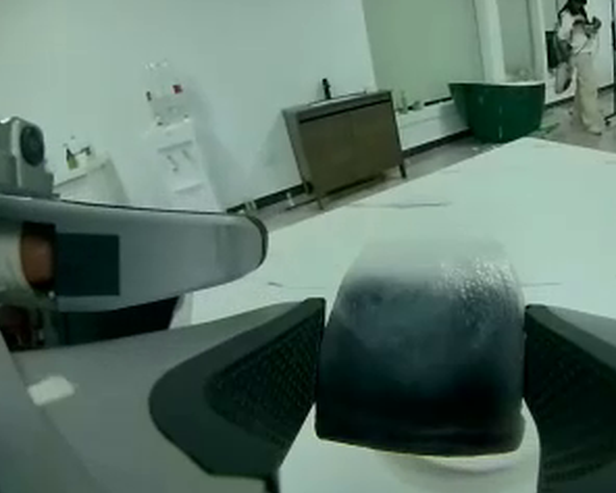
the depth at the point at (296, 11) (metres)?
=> 2.147 m
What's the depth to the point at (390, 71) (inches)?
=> 102.3 in
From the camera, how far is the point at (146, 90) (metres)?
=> 2.016 m
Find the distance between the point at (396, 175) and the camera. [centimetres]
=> 249.6 cm
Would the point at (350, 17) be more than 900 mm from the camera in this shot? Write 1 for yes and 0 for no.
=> 1
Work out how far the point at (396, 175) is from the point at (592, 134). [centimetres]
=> 201.8 cm
